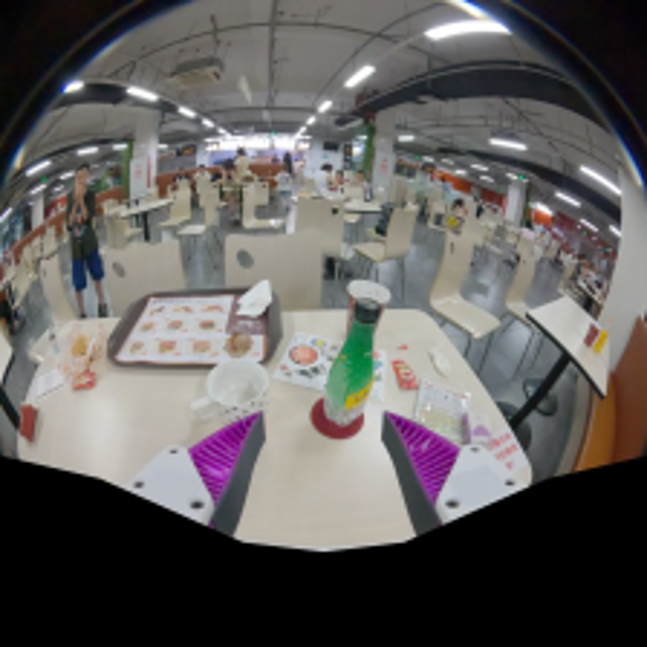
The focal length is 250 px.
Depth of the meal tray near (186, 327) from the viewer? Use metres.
0.529 metres.
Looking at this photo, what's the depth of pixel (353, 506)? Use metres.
0.272 metres.
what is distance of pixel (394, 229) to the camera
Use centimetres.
179.9 centimetres.
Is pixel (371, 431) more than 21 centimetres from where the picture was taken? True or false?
True.
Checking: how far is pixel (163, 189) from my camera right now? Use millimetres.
5326 millimetres.
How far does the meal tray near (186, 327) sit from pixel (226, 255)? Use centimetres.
33.2 centimetres.
